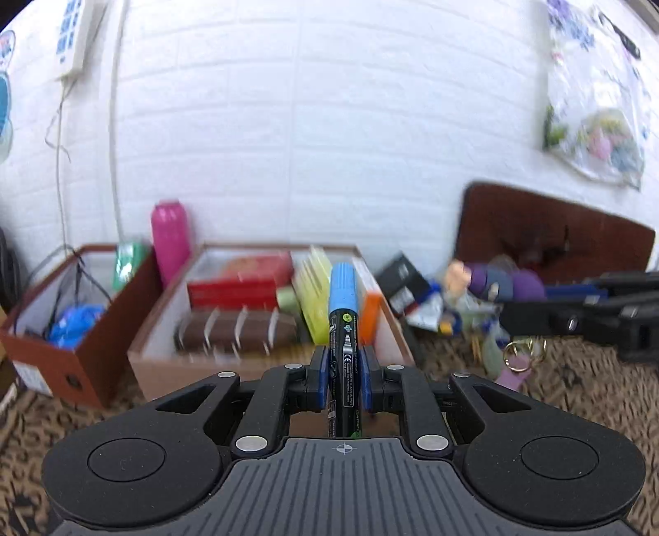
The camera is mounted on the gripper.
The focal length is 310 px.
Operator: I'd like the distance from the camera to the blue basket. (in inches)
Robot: Not visible
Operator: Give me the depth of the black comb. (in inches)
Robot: Black comb not found
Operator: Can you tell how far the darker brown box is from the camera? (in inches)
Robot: 16.0 inches
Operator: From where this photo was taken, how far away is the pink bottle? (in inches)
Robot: 17.4 inches
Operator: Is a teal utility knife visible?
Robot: Nope
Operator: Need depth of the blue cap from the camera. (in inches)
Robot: 6.6 inches
